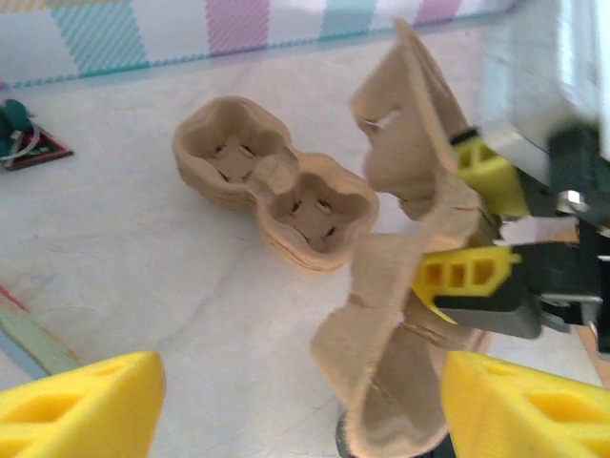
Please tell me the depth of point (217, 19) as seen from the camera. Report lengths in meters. Looks like 0.500 metres.
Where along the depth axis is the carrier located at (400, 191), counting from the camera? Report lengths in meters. Looks like 0.177 metres.
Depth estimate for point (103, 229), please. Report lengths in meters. That's 0.401 metres.
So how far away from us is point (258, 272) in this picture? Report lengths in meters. That's 0.407 metres.
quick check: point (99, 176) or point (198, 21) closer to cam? Going with point (99, 176).
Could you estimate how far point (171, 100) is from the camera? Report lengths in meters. Depth: 0.484 metres.
